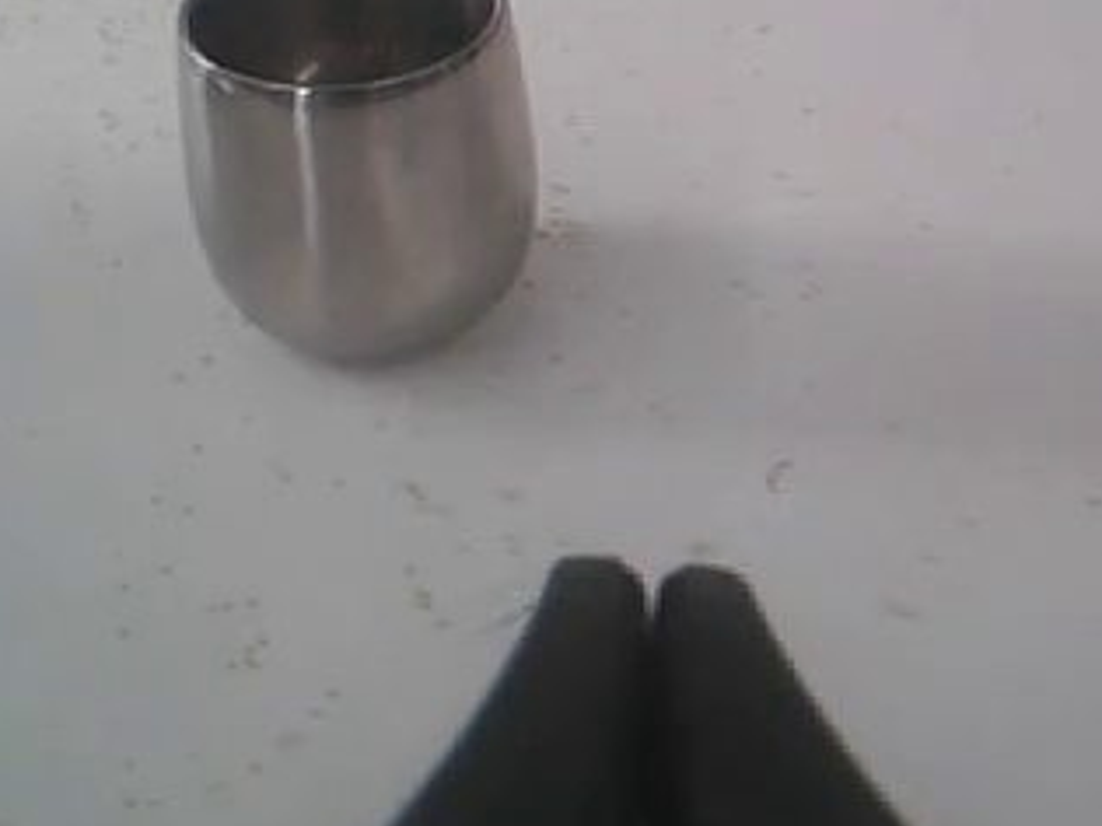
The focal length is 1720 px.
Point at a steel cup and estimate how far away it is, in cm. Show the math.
Pixel: (358, 152)
Edge pixels: (185, 172), (528, 123)
Apparent size = √((528 − 185)² + (172 − 123)²) = 346 px
Real size ≈ 7.4 cm
Distance = focal length × real size ÷ apparent size = 1720 × 7.4 ÷ 346 = 36.8 cm
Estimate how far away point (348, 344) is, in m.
0.381
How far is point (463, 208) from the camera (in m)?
0.372
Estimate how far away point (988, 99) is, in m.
0.475
